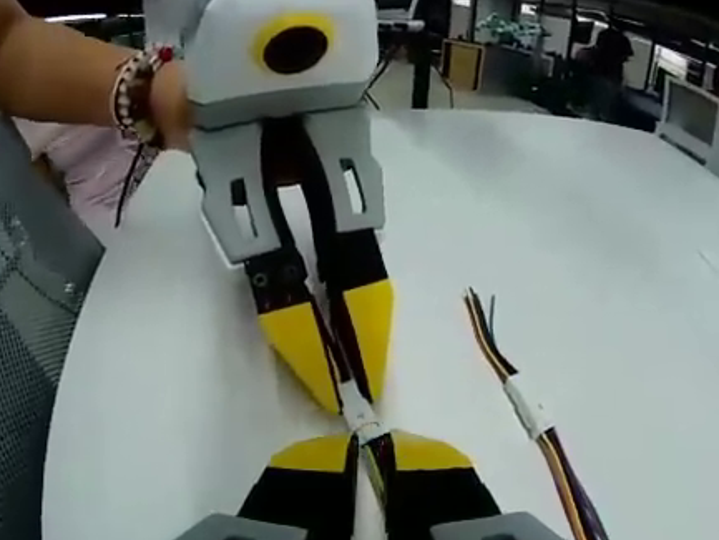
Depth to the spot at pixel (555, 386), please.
15.3cm

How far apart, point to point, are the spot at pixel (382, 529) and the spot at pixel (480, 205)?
26.2cm

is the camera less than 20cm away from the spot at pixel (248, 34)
yes

